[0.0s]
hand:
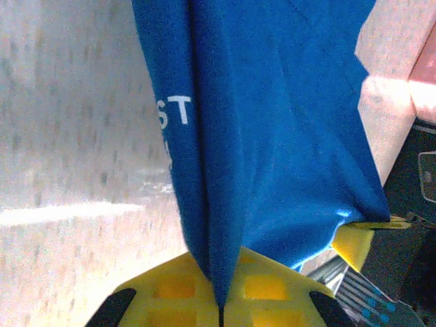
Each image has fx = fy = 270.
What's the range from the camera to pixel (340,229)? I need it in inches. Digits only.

8.7

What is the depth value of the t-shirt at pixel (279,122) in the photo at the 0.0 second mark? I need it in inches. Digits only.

7.4

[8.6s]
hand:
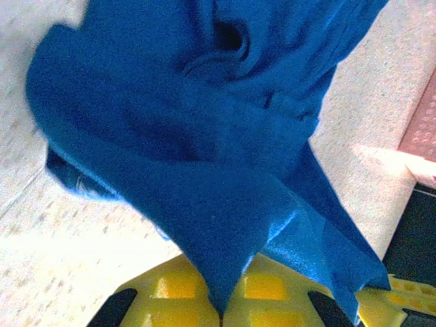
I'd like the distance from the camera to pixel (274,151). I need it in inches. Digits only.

10.4

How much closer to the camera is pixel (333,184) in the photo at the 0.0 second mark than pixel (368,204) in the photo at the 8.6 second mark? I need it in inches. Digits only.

10.8

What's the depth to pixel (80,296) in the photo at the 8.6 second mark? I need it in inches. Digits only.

7.5

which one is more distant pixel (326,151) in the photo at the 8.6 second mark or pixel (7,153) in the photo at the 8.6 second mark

pixel (326,151) in the photo at the 8.6 second mark

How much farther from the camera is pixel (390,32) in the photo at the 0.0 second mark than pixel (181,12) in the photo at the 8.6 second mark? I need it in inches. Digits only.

5.3

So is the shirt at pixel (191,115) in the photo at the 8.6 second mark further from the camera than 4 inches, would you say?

Yes.

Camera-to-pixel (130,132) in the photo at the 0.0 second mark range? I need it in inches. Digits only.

5.0

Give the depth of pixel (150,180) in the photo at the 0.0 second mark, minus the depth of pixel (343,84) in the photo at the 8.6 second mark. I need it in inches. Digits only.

-6.8

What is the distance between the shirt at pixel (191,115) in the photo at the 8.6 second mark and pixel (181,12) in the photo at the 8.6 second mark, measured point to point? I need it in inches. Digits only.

2.7

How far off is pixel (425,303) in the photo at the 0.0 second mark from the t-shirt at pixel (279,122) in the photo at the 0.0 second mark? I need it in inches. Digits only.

6.8

